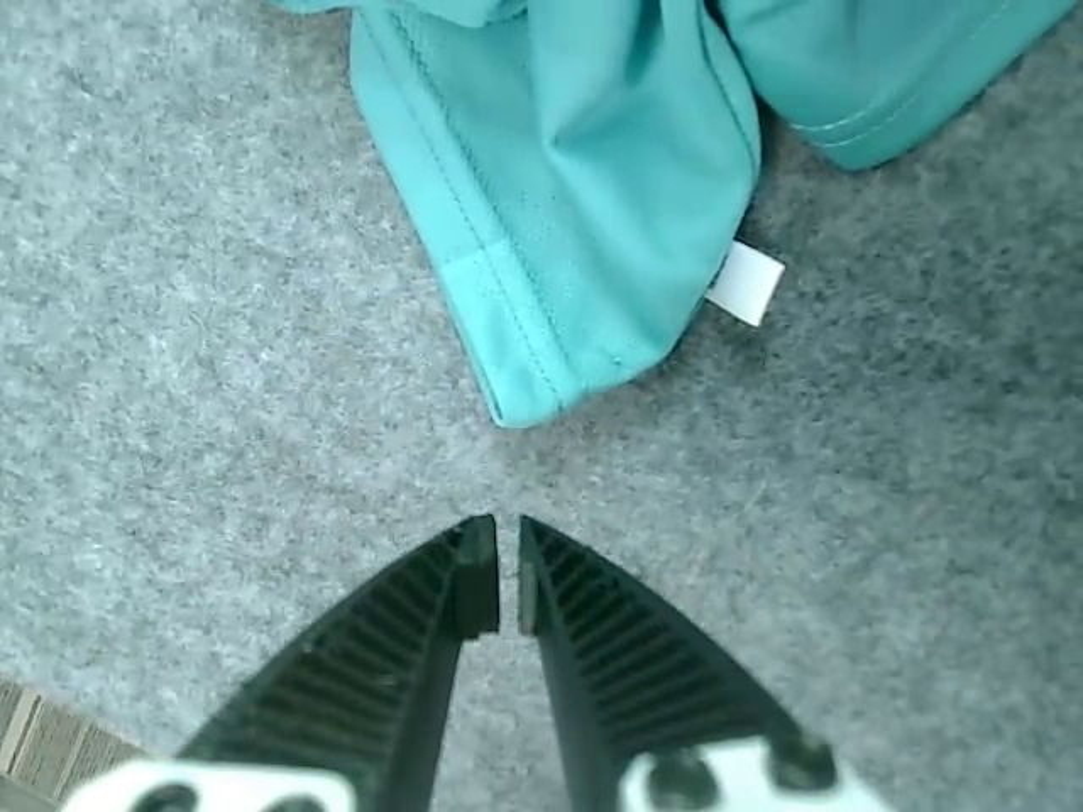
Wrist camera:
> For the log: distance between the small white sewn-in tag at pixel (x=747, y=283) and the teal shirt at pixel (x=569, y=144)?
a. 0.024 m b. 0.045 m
b. 0.045 m
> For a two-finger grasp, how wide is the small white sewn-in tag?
0.012 m
